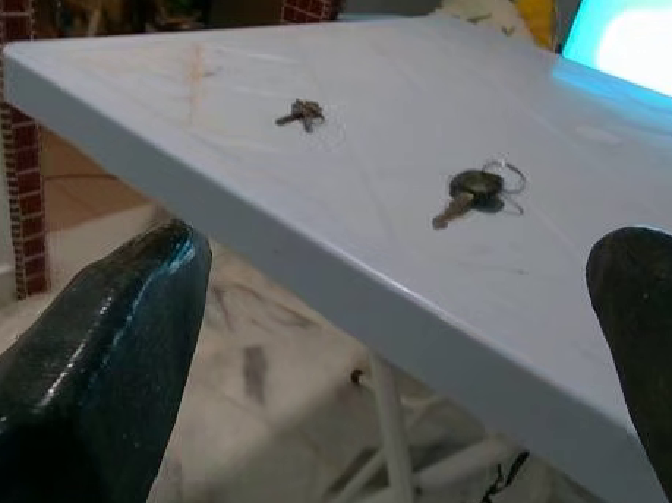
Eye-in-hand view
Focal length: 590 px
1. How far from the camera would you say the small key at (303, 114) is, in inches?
roughly 17 inches
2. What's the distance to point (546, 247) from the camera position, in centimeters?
roughly 34 centimeters
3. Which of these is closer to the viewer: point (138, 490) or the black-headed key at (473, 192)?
point (138, 490)
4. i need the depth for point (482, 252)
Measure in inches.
roughly 13 inches
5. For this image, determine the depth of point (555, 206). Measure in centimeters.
roughly 39 centimeters
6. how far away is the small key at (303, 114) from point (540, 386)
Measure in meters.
roughly 0.27 meters
